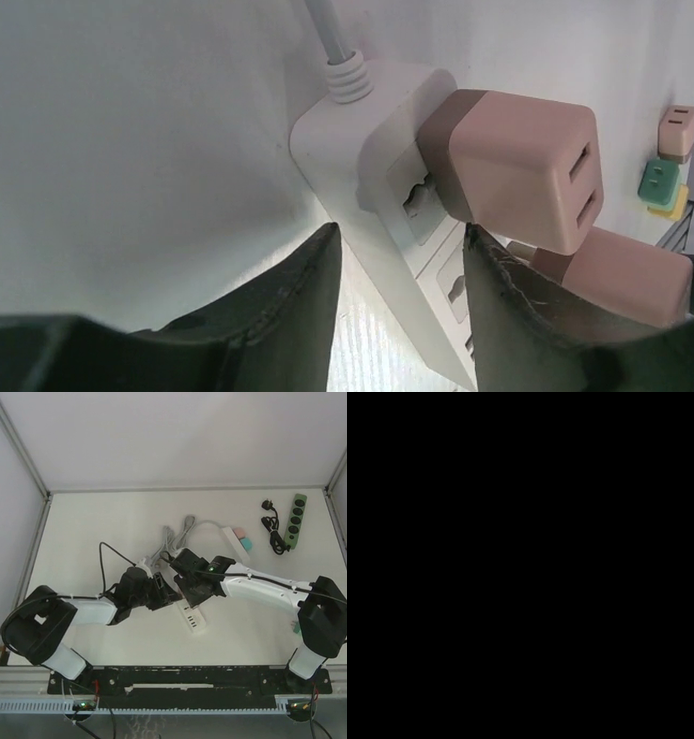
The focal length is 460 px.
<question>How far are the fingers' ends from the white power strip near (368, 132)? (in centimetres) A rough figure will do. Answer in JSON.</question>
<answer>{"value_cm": 4}</answer>
